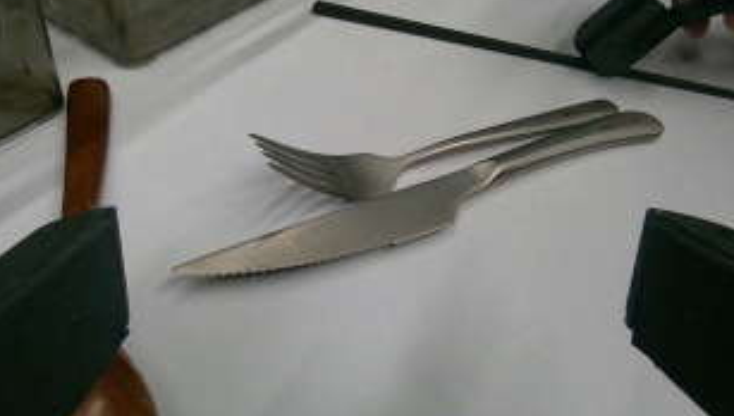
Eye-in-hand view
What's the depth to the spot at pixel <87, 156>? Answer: The depth is 17.7 centimeters.
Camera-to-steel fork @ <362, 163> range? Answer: That's 20.6 centimeters.
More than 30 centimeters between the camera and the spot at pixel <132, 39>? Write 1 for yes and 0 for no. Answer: 0
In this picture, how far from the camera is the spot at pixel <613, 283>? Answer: The depth is 19.2 centimeters.
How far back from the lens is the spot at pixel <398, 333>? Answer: Depth: 16.2 centimeters.
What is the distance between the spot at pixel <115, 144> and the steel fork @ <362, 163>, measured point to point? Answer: Close to 9.5 centimeters.
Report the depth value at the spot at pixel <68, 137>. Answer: 18.3 centimeters, roughly.
